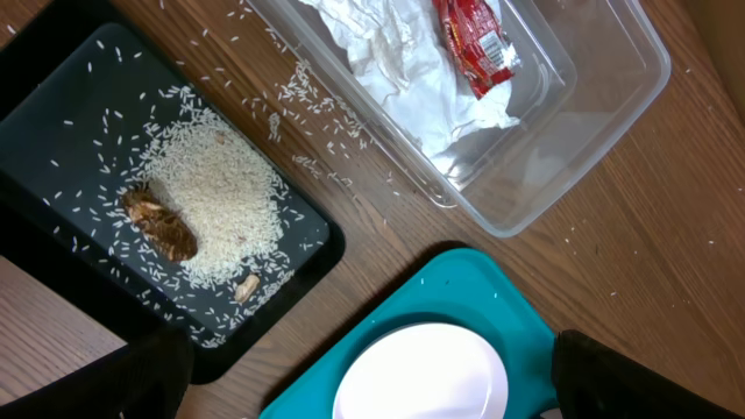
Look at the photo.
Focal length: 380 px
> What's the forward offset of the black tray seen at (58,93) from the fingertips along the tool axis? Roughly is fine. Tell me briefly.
Close to 0.22 metres.
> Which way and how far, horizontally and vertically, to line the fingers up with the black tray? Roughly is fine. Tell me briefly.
Translate 0.24 metres left and 0.03 metres up.
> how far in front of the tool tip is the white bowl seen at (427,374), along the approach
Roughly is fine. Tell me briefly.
It's 0.21 metres.
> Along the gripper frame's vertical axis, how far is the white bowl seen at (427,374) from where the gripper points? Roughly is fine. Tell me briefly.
The gripper should go 0.25 metres down.
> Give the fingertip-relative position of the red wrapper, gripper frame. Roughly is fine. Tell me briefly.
Shift 0.09 metres right, 0.06 metres up and 0.27 metres forward.
